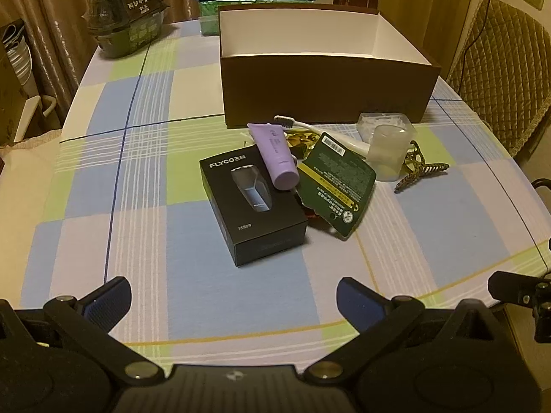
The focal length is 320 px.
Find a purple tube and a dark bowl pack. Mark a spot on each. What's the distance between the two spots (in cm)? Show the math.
Purple tube: pixel (269, 137), depth ≈ 36.3 cm
Dark bowl pack: pixel (124, 17), depth ≈ 57.2 cm
Gap in the image plane ≈ 43.4 cm
Depth gap = 57.2 - 36.3 = 20.9 cm
Total distance = sqrt(gap in the image plane^2 + depth gap^2) = sqrt(43.4^2 + 20.9^2) = 48.2 cm
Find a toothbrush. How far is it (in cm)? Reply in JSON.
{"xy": [358, 147], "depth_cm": 42.1}
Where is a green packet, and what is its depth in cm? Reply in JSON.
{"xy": [337, 181], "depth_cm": 35.4}
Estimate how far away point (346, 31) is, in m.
0.573
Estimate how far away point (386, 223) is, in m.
0.356
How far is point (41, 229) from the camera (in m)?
0.377
